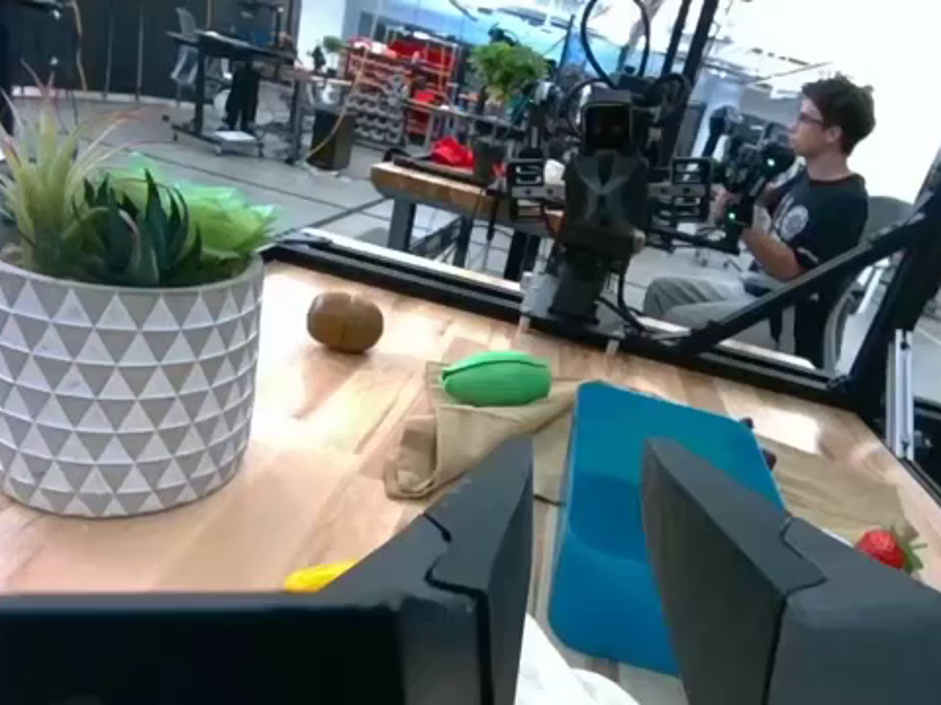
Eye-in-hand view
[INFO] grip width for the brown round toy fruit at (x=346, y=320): 6.2 centimetres
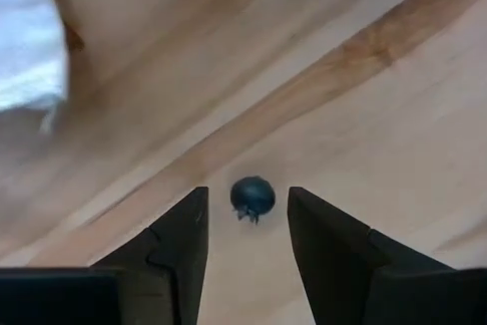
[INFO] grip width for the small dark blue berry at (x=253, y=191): 1.5 centimetres
